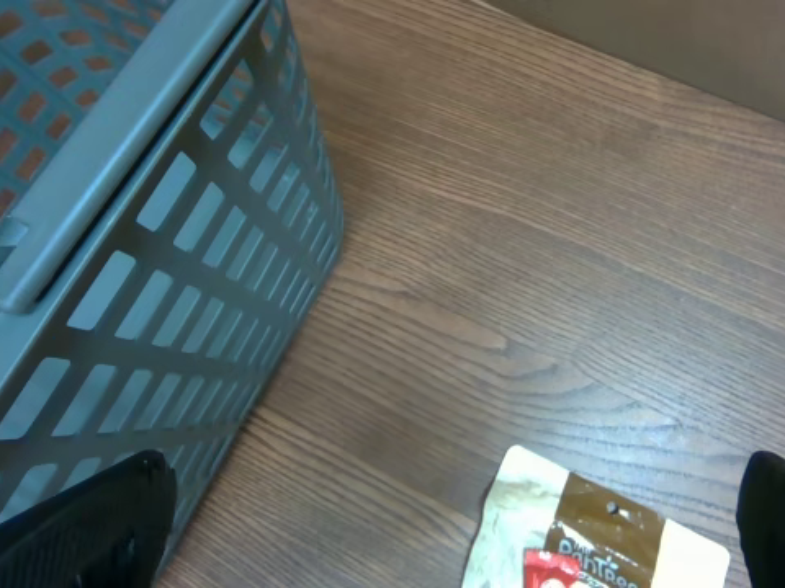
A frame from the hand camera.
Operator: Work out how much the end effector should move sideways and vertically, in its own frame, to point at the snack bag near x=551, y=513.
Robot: 6.7 centimetres to the right, then 21.1 centimetres down
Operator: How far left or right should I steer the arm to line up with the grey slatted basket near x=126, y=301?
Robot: 10.6 centimetres to the left
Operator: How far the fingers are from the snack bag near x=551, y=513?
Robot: Approx. 28.5 centimetres
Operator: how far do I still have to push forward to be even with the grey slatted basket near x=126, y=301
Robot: Approx. 8.5 centimetres
